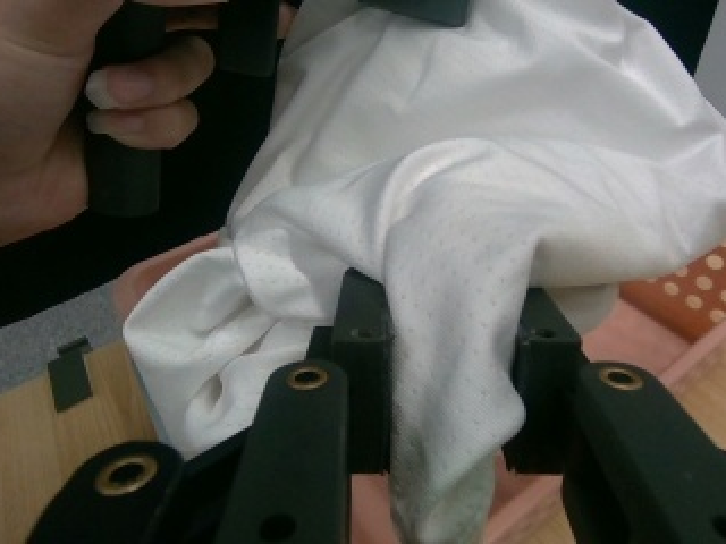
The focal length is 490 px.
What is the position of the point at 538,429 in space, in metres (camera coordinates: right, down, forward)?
(0.028, 0.025, 0.077)

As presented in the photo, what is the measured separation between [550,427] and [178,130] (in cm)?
16.3

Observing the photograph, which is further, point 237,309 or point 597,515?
point 237,309

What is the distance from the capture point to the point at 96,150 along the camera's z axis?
185 mm

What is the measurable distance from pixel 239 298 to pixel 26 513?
0.736ft

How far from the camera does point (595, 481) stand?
0.218 ft

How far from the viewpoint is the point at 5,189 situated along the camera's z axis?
0.581 ft

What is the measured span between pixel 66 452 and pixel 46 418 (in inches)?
1.28

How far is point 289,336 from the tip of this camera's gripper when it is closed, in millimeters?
34

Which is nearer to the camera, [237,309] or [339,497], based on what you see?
[339,497]

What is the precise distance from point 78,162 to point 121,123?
0.093 feet

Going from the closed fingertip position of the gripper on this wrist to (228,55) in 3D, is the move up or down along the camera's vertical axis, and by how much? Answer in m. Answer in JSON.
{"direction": "up", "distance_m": 0.092}

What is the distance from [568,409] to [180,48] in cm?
17.8

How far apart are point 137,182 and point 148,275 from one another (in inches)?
3.36

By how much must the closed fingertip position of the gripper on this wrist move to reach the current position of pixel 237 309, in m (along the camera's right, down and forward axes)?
(-0.047, 0.001, 0.016)

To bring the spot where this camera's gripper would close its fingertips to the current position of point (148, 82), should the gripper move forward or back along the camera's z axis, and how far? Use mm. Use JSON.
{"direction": "forward", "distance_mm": 58}

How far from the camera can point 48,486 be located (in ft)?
0.878

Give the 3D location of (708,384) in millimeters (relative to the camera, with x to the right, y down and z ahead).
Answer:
(197, 64, 268)

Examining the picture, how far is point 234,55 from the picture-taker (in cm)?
19.3

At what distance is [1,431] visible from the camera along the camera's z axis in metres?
0.298

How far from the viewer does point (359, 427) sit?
0.079 m

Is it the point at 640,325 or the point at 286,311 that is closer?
the point at 286,311

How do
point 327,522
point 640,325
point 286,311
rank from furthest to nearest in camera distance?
1. point 640,325
2. point 286,311
3. point 327,522

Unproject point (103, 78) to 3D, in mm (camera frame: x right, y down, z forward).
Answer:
(-85, -63, 165)

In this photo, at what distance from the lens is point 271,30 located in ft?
0.619

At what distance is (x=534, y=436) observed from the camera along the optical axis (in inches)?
3.06

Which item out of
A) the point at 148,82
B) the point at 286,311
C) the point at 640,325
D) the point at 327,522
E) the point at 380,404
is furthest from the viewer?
the point at 640,325
